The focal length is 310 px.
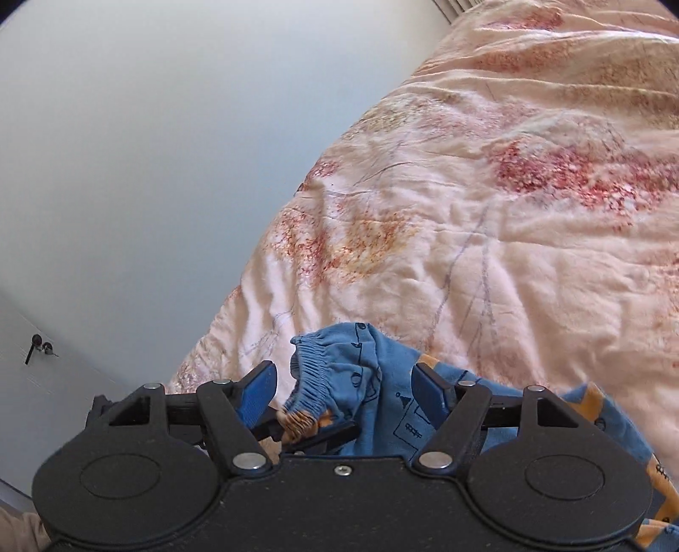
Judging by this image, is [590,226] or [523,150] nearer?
[590,226]

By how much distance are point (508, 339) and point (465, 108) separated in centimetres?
40.6

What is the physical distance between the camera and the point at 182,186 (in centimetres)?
119.3

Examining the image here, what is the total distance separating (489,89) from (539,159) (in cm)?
23.8

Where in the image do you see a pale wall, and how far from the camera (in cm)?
(149, 149), 106.6 cm

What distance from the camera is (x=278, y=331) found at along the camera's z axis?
15.25 inches

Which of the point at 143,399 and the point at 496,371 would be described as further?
the point at 496,371

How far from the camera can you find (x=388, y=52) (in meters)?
1.51

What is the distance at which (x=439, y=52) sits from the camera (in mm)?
678

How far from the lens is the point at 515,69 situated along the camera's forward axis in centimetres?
40.7

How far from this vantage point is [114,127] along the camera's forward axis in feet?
3.11

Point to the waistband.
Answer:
(331,370)

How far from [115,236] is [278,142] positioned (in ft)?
2.81

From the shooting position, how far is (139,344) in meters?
1.24

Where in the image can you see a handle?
(37, 344)

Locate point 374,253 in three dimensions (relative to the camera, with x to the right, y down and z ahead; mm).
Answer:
(37, -47, 377)

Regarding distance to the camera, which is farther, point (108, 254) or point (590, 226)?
point (108, 254)

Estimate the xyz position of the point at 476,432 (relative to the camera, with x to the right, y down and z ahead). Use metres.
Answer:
(0.031, 0.033, 0.065)

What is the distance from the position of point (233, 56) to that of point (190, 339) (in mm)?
1367

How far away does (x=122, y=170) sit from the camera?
3.363 feet
